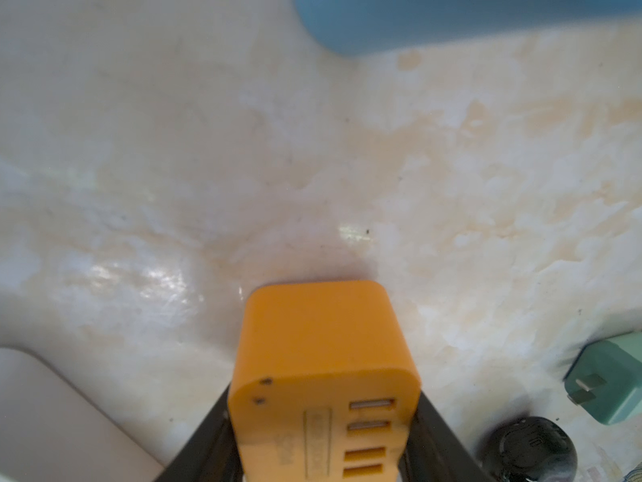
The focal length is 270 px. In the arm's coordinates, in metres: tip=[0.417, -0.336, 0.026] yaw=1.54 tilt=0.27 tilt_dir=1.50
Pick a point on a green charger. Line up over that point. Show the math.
Green charger: at (626, 370)
Spot straight below the gripper: (325, 388)
Offset right in the image ≈ 0.173 m
Offset up in the image ≈ -0.046 m (measured in the arm's xy plane; from this camera angle, the point appears above the landing spot)
Image right, in the arm's axes = (cos(yaw), sin(yaw)) = (cos(1.54), sin(1.54)) = (0.031, 1.000)
Image up, in the arm's axes = (-sin(yaw), cos(yaw)) = (-1.000, 0.031)
Move = offset right × image right + offset up × image up = 0.173 × (0.031, 1.000) + (-0.046) × (-1.000, 0.031) = (0.051, 0.172) m
New position = tip + move = (0.417, -0.336) + (0.051, 0.172) = (0.468, -0.164) m
Distance to move = √(0.051² + 0.172²) = 0.179 m
Already lined up (within 0.02 m)? 0.179 ≥ 0.02, so no
